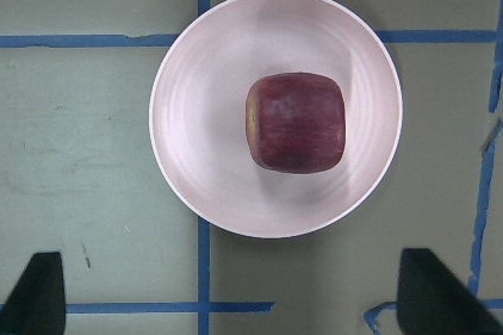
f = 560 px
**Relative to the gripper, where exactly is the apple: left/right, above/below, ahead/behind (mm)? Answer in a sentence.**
To touch the apple, the robot must shift its gripper 55 millimeters to the right, 5 millimeters up and 230 millimeters forward.

